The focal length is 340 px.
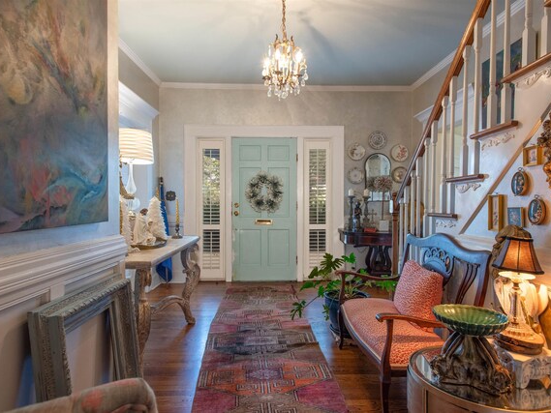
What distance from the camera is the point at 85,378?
149 centimetres

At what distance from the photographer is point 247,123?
4.84 meters

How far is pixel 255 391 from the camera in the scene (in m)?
2.14

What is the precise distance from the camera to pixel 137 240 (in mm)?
2714

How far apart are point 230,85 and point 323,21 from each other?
6.52ft

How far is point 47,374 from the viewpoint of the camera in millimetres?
1127

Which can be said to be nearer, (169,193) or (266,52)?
(266,52)

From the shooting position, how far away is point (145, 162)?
2.91 meters

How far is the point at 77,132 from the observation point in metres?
1.38

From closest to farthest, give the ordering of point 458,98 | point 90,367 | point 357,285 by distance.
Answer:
point 90,367 → point 357,285 → point 458,98

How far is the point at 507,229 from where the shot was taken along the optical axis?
1523 mm

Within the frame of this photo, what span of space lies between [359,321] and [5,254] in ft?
6.14

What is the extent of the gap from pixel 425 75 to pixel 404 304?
3378 mm

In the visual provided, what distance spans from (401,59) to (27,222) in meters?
4.02

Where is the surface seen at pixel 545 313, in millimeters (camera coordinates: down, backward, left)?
(461, -1429, -1158)

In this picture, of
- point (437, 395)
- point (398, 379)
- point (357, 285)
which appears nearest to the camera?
point (437, 395)

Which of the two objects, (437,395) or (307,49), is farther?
(307,49)

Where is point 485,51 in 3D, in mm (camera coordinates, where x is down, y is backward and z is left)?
(-1524, -3294, -2067)

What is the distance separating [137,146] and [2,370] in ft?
6.19

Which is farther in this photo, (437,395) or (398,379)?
(398,379)

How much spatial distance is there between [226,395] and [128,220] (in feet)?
4.58

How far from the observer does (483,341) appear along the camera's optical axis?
1228 mm

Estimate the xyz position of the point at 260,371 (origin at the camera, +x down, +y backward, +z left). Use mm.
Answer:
(1161, -2382, 108)
